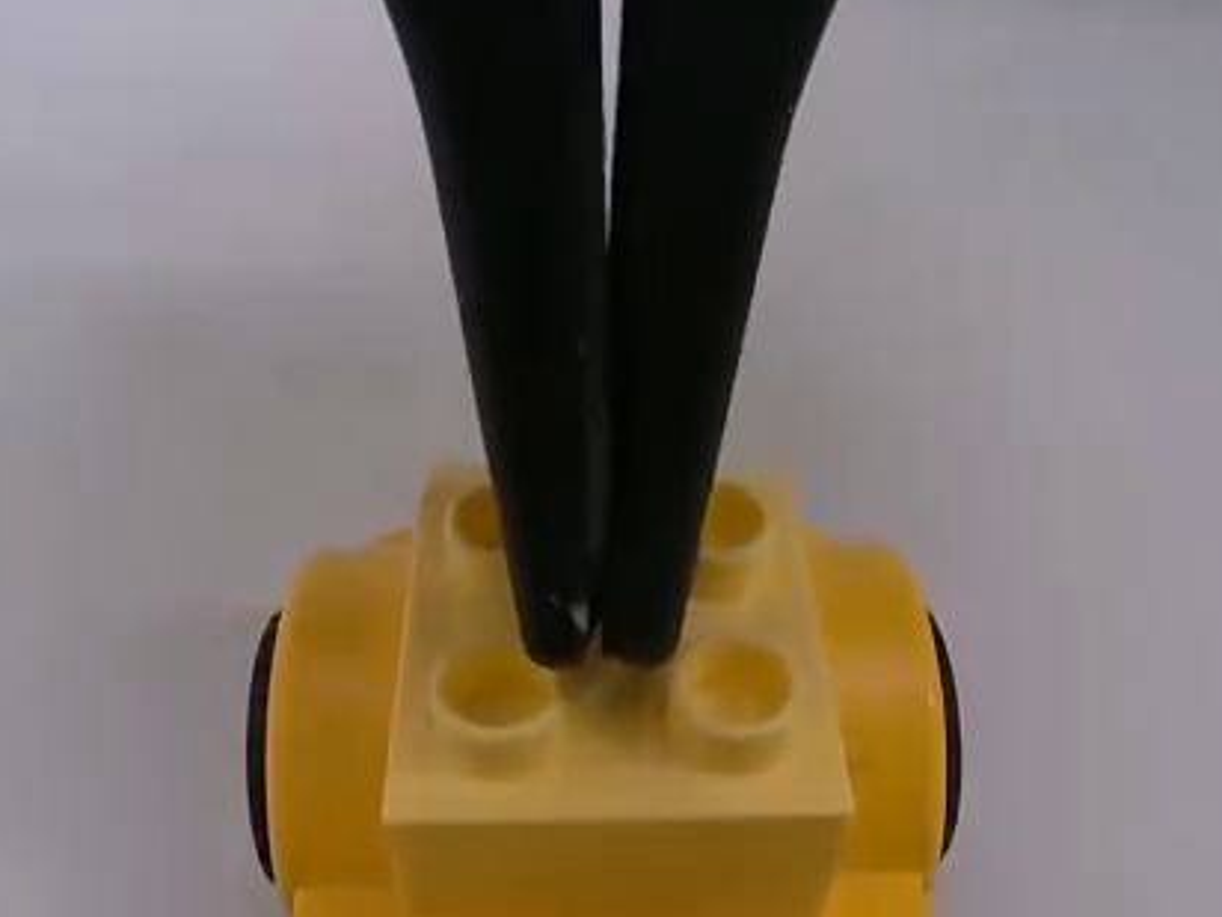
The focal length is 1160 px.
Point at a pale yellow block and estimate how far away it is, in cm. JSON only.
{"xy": [618, 838], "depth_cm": 7.8}
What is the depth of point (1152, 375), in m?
0.178
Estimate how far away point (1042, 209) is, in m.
0.210
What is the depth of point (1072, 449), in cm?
16.6
